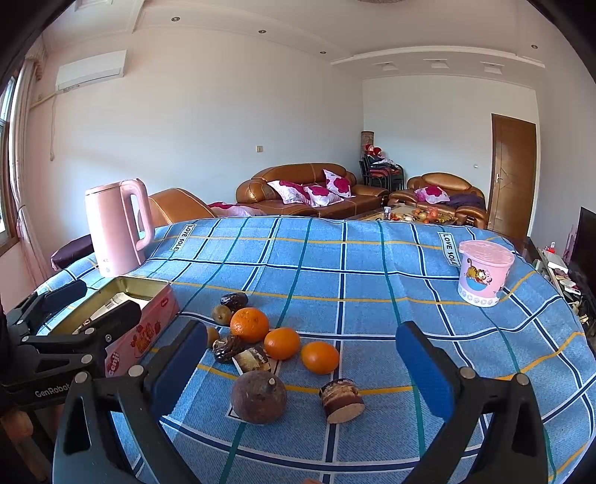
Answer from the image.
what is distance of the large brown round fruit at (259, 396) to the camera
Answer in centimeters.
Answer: Looks like 15.1 cm.
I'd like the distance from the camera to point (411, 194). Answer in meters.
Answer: 3.034 m from the camera.
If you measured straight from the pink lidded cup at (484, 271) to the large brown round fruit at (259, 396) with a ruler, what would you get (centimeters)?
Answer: Just about 33.6 cm.
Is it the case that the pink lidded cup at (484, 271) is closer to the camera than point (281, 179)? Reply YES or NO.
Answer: YES
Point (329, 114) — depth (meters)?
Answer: About 3.331 m from the camera.
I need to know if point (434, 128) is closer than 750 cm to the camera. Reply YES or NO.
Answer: YES
